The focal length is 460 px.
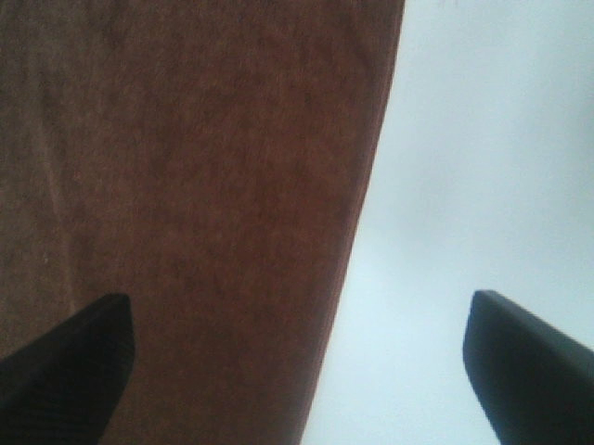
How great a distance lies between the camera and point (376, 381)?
262 mm

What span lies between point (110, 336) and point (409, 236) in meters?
0.173

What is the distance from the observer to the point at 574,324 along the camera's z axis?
0.756 ft

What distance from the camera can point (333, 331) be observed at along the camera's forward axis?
0.267 m

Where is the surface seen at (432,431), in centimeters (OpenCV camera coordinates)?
(7.4, 12.4, 25.8)

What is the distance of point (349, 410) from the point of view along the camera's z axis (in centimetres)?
26.9

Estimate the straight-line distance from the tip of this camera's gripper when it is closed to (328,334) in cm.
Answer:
15.3

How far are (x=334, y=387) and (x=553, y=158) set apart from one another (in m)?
0.168

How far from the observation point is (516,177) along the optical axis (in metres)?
0.227

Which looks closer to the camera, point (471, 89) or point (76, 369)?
point (76, 369)

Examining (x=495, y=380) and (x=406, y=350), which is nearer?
(x=495, y=380)

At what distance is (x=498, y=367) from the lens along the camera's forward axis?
0.103 m

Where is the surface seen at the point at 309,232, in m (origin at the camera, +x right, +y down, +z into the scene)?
(0.007, 0.014, 0.257)

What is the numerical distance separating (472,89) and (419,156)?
1.58 inches

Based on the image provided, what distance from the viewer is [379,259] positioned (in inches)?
9.88

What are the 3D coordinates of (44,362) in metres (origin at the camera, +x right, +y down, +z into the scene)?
(-0.045, 0.028, 0.083)

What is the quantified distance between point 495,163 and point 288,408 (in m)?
0.182

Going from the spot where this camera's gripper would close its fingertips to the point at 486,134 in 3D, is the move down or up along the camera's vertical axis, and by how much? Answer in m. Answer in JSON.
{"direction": "up", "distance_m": 0.066}

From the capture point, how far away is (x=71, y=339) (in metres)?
0.091

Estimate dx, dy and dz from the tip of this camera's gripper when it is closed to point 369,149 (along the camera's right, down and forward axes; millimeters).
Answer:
(38, -61, 124)

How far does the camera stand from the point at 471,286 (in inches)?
9.48

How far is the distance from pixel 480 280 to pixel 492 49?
0.375 ft

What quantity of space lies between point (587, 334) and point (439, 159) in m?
0.111

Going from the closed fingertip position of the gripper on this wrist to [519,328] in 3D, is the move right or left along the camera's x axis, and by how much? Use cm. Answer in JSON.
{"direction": "right", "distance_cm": 4.7}

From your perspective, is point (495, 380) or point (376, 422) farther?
point (376, 422)
